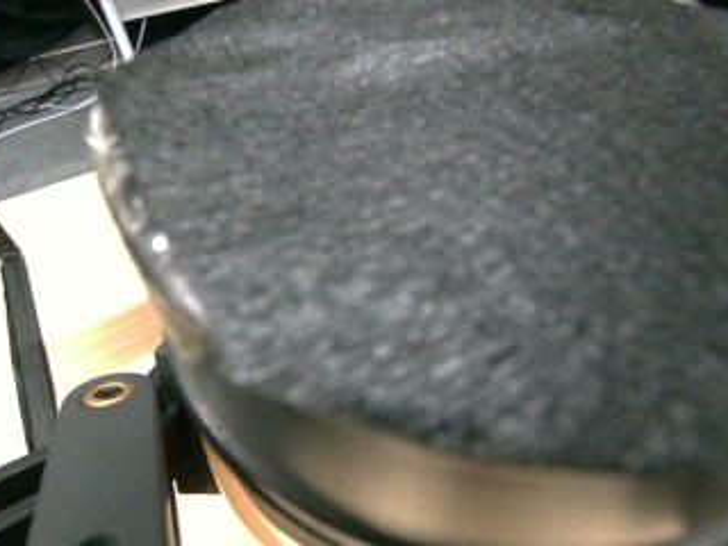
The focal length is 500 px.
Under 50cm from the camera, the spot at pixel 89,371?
yes

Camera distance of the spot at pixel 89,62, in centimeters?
Approximately 188cm.

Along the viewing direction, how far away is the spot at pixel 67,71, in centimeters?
187cm.

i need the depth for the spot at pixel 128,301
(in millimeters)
Estimated at 301mm.

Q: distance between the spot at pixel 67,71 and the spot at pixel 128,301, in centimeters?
200cm or so.

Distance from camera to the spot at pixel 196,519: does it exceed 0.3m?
no

